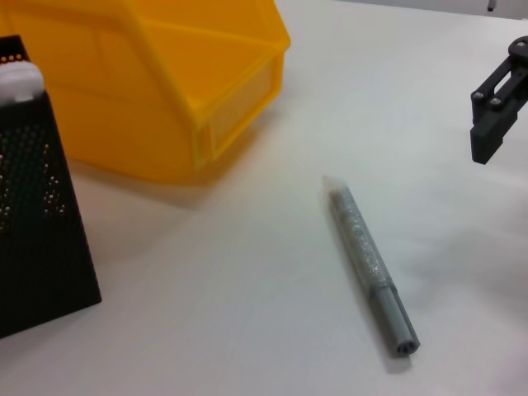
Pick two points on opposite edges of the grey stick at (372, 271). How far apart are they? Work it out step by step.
Actual size ≈ 1.4 cm
Edges: (359, 277), (385, 266)
Size in pixels = √((385 − 359)² + (277 − 266)²) = 28 px
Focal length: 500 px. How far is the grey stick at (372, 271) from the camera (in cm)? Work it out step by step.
Depth = focal length × actual size ÷ size in pixels = 500 × 1.4 ÷ 28 = 25.0 cm
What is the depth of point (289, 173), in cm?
34.1
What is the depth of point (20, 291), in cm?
21.9
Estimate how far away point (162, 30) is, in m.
0.39
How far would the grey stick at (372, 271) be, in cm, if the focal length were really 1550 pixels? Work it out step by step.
Depth = focal length × actual size ÷ size in pixels = 1550 × 1.4 ÷ 28 = 77.5 cm
